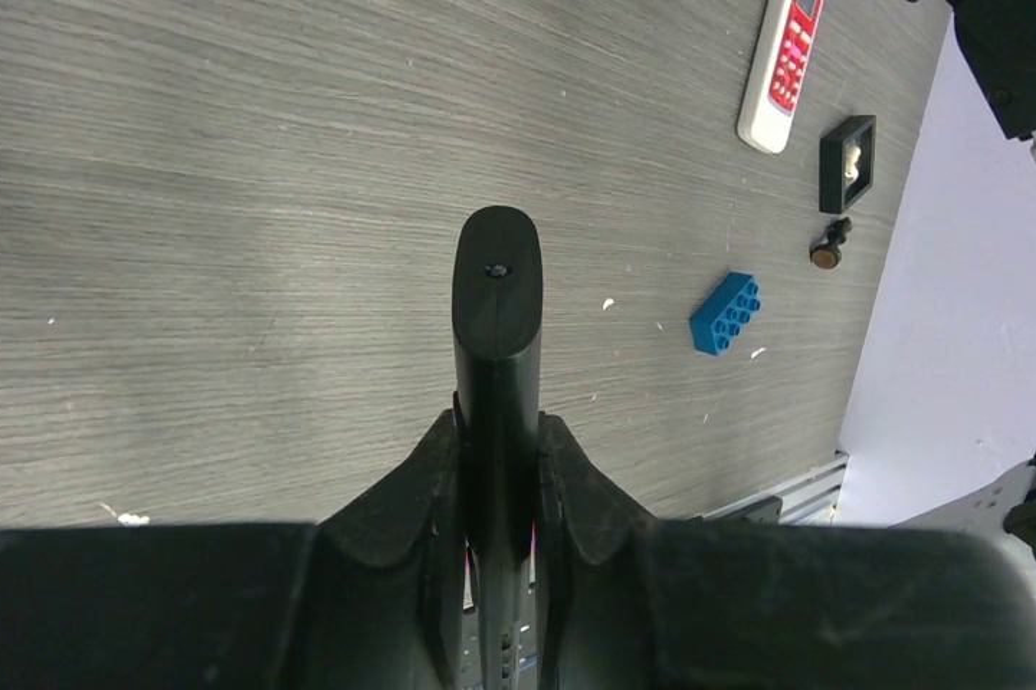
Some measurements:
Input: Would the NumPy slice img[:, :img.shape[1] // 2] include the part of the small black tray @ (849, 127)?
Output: No.
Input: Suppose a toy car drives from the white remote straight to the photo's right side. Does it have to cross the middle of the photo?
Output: No.
